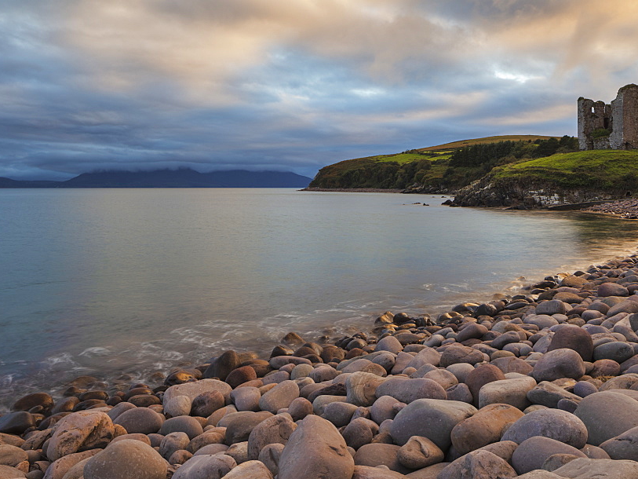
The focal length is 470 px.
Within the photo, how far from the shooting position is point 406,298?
12.4m

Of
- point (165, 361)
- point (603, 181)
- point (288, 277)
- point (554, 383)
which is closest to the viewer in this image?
point (554, 383)

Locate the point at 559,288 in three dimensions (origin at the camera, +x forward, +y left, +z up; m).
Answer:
(11.51, -5.97, -1.22)

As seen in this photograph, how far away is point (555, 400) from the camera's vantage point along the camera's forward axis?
386 cm

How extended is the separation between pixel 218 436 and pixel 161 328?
6.11 meters

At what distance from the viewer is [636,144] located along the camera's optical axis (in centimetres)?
6154

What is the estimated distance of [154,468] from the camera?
368 cm

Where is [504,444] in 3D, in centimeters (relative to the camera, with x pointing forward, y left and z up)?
(309, -124, -137)

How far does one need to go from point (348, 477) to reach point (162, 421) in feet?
9.97

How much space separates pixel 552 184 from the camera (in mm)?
52681

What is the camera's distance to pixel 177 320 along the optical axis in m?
10.7

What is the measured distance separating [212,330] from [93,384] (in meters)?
2.98

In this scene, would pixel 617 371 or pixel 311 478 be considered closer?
pixel 311 478

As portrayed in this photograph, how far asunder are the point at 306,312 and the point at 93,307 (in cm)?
560

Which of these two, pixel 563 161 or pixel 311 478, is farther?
pixel 563 161

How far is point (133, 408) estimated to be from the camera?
538cm

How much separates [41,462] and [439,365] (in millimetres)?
4567

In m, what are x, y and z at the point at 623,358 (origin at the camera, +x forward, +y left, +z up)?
(5.01, -3.29, -1.29)

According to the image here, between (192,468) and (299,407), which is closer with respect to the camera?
(192,468)

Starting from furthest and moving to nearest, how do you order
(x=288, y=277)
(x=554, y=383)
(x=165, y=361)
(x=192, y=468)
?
1. (x=288, y=277)
2. (x=165, y=361)
3. (x=554, y=383)
4. (x=192, y=468)

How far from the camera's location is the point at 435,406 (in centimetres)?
388

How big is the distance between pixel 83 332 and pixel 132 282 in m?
5.41

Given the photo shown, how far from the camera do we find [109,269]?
58.3ft
